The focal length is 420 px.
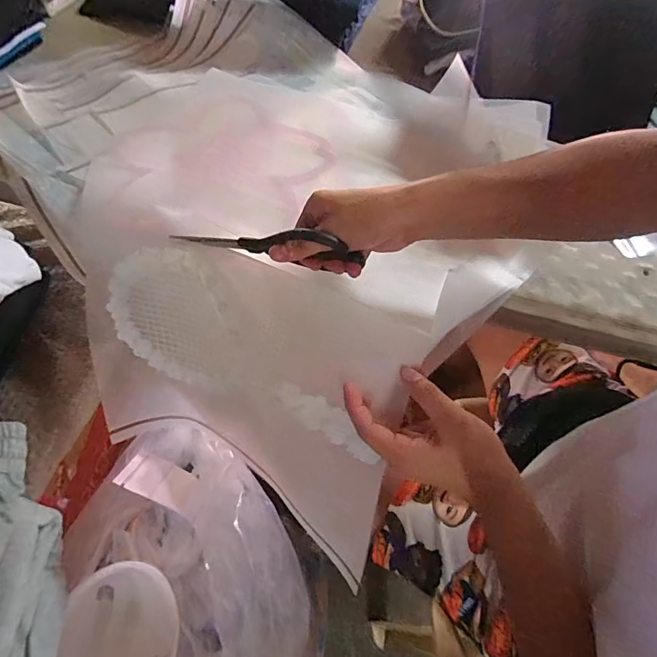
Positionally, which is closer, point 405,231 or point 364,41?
point 405,231

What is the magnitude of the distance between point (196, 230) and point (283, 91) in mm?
318

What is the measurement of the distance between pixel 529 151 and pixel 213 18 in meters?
0.530

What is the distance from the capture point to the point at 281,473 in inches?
17.95

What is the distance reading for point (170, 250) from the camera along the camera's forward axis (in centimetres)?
43.5

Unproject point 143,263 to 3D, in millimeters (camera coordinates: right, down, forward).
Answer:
(-199, -70, 453)

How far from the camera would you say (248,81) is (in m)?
0.631

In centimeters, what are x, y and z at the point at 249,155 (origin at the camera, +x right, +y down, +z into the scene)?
(-9.6, -21.2, 51.6)

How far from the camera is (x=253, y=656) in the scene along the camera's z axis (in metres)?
0.543

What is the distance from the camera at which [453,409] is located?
1.037ft

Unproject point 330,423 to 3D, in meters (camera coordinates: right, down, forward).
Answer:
(0.002, 0.081, 0.360)

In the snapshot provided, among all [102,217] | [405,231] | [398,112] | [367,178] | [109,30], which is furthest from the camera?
[109,30]

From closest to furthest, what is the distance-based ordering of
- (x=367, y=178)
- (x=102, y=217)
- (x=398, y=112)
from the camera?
(x=102, y=217) < (x=367, y=178) < (x=398, y=112)

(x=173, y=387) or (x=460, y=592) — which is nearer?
(x=460, y=592)

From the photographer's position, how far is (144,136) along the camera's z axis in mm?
537

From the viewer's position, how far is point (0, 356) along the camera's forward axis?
0.505 metres

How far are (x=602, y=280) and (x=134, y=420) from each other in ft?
1.934

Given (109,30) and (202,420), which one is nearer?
(202,420)

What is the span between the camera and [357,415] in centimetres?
33.7

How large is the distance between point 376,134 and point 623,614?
1.818ft

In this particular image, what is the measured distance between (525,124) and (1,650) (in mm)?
676

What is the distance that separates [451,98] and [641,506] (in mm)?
481

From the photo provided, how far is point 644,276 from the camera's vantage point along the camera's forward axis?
1.638ft
